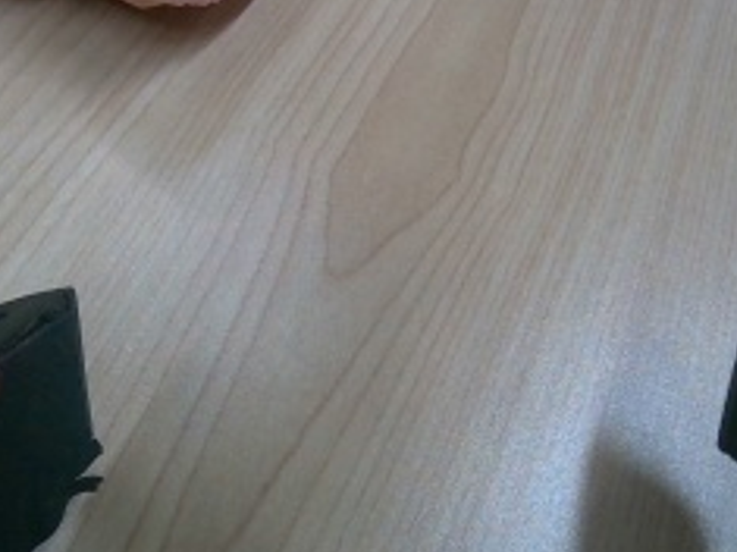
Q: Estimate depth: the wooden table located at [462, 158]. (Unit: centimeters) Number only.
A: 13.6
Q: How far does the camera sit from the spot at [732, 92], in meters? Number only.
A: 0.152
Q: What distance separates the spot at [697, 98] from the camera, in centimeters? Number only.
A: 15.0
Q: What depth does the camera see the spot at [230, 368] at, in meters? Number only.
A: 0.109
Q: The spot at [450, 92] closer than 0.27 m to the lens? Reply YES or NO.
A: YES
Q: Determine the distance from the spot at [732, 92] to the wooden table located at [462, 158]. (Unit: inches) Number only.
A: 2.5
